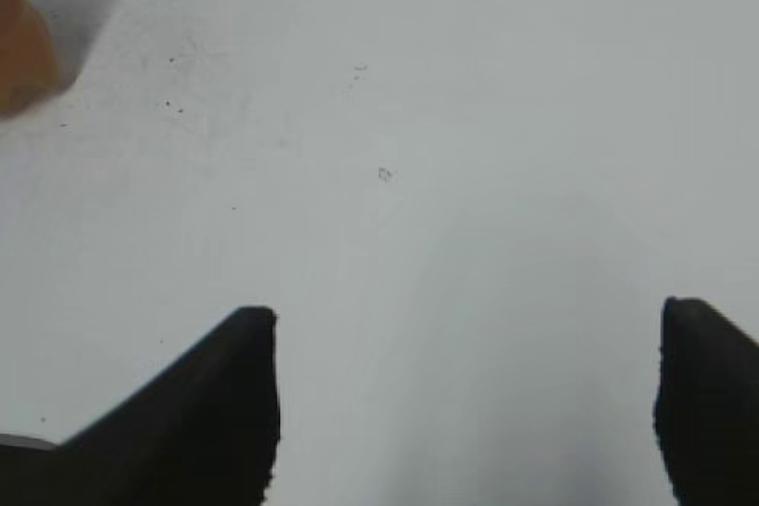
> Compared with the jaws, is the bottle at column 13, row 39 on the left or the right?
left
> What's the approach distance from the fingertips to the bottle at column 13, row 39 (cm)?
28.1
